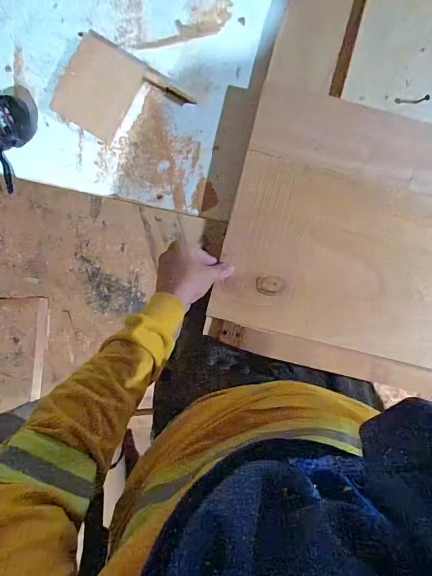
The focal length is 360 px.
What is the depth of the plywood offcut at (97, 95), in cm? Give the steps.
Edge pixels: (111, 43), (67, 122)
Actual span ≈ 13.3 cm
Apparent span = √((111 − 67)² + (122 − 43)²) = 90 px
Distance from the camera = focal length × actual span ÷ apparent span = 360 × 13.3 ÷ 90 = 53.2 cm
